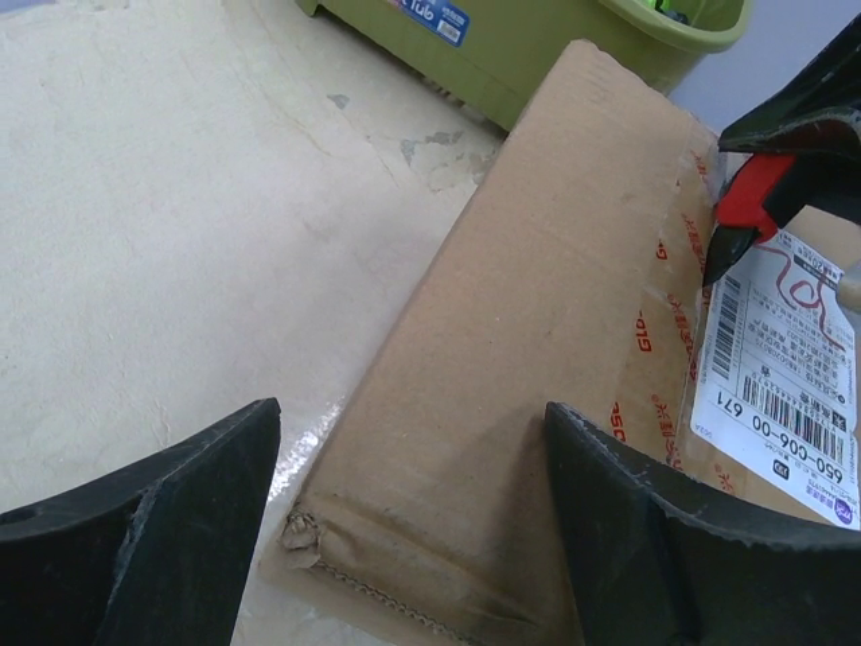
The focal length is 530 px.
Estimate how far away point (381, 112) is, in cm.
45.0
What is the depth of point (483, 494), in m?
0.138
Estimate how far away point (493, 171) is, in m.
0.195
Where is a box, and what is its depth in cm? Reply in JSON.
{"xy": [557, 295], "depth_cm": 17.7}
